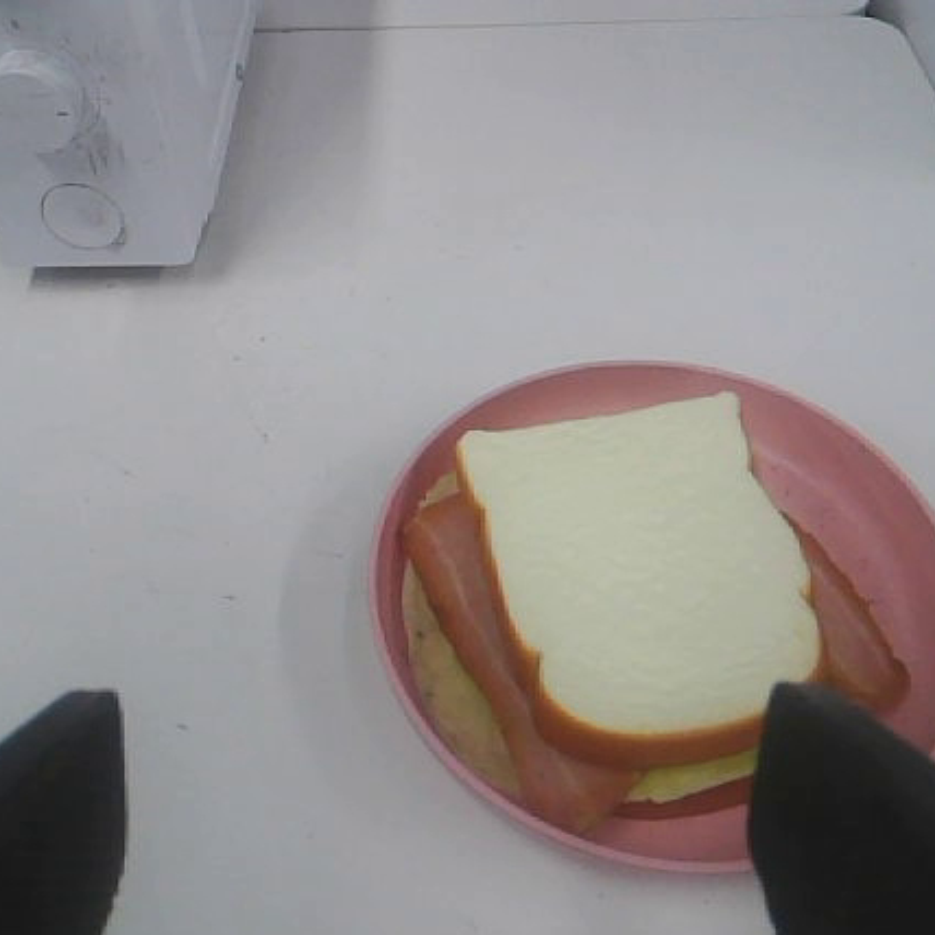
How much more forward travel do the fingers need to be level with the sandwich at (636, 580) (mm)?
223 mm
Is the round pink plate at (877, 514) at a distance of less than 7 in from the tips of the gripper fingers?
No
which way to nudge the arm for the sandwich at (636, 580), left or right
Right
